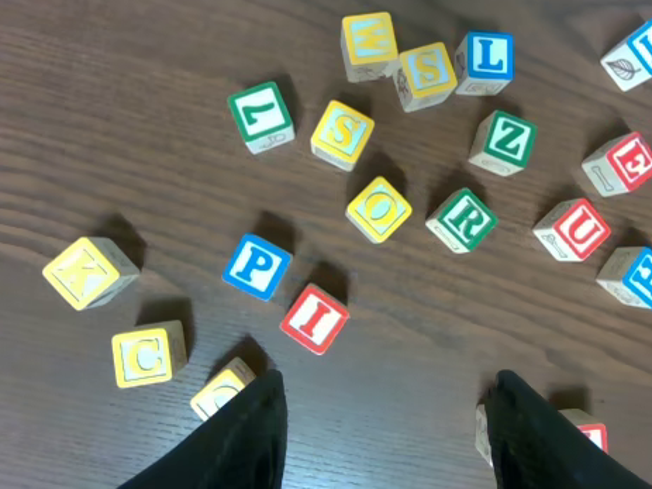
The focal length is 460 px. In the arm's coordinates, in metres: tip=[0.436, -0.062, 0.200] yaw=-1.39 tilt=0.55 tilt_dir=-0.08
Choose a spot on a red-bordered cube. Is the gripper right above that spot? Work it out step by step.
Red-bordered cube: pixel (316, 319)
Where the gripper would land: (335, 314)
Offset right in the image ≈ -0.012 m
Offset up in the image ≈ -0.003 m
Image right, in the arm's axes = (cos(yaw), sin(yaw)) = (cos(-1.39), sin(-1.39)) = (0.180, -0.984)
Image up, in the arm's axes = (-sin(yaw), cos(yaw)) = (0.984, 0.180)
Move = offset right · image right + offset up · image up = -0.012 · (0.180, -0.984) + (-0.003) · (0.984, 0.180) = (-0.005, 0.011) m
Target = tip + move = (0.436, -0.062) + (-0.005, 0.011) = (0.431, -0.051) m
Distance to move = √((-0.005)² + 0.011²) = 0.012 m
Lined up (within 0.02 m)? 0.012 < 0.02, so yes
